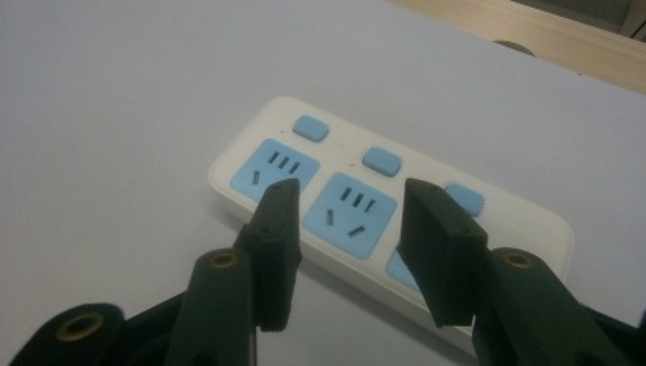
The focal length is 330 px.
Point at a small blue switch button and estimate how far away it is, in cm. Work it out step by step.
Position in the image: (383, 160)
Edge pixels: (365, 152), (398, 169)
Apparent size = √((398 − 365)² + (169 − 152)²) = 37 px
True size ≈ 1.8 cm
Depth = focal length × true size / apparent size = 330 × 1.8 / 37 = 16.1 cm
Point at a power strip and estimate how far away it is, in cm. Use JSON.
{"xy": [351, 165], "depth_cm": 16.6}
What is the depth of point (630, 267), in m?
0.169
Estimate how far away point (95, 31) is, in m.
0.273
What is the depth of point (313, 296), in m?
0.164
